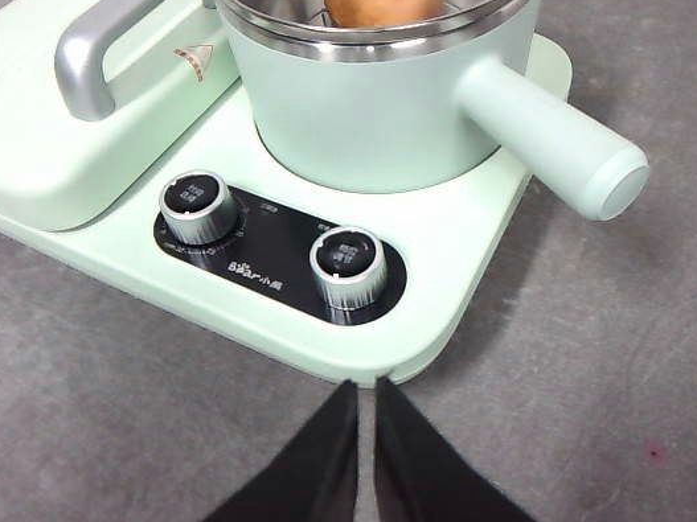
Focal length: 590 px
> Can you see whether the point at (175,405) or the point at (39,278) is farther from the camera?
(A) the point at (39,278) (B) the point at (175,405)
(A) the point at (39,278)
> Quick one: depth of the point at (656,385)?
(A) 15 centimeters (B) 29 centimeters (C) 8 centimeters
(B) 29 centimeters
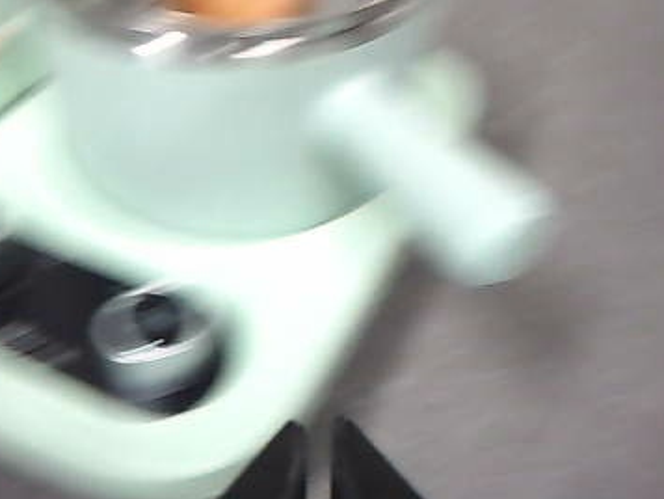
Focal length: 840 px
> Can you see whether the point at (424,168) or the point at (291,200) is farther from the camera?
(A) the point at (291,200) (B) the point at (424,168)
(A) the point at (291,200)
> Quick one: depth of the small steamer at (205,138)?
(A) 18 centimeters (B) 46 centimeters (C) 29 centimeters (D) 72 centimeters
(C) 29 centimeters
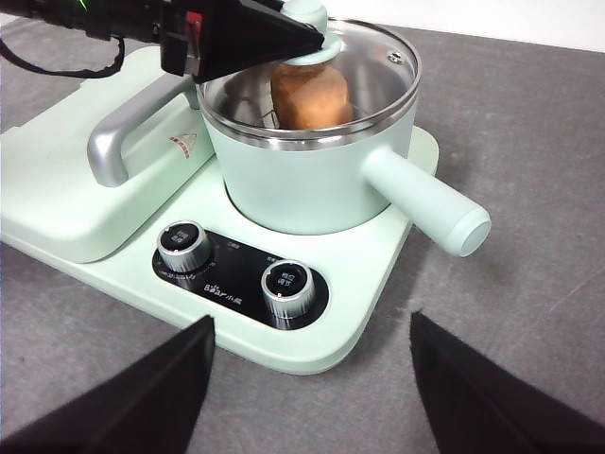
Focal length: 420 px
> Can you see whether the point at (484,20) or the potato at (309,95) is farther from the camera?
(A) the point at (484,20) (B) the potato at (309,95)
(A) the point at (484,20)
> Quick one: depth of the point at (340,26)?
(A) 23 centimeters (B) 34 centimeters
(B) 34 centimeters
